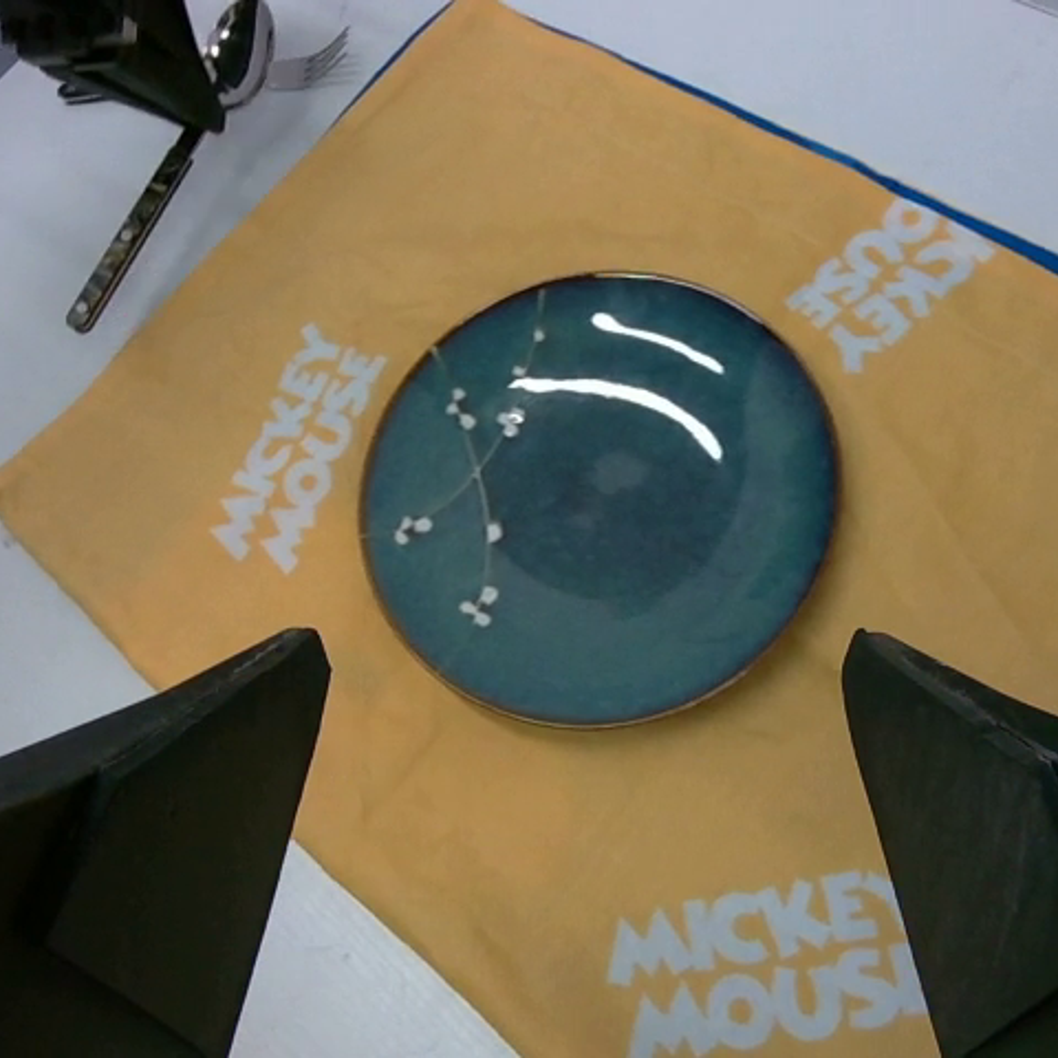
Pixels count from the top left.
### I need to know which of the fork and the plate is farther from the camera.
The fork is deeper.

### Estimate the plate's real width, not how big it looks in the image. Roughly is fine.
About 21 centimetres across.

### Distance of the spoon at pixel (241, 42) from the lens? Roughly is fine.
About 49 centimetres from the camera.

